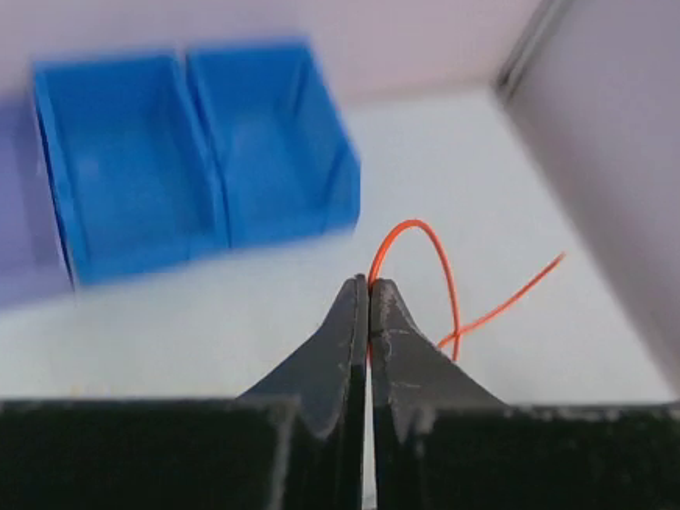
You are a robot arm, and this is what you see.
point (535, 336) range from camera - 748 mm
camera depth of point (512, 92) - 993 mm
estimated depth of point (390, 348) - 98 mm
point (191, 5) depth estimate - 671 mm
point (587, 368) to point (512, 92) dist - 484 mm
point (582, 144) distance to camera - 886 mm
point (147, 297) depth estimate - 674 mm
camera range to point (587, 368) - 741 mm
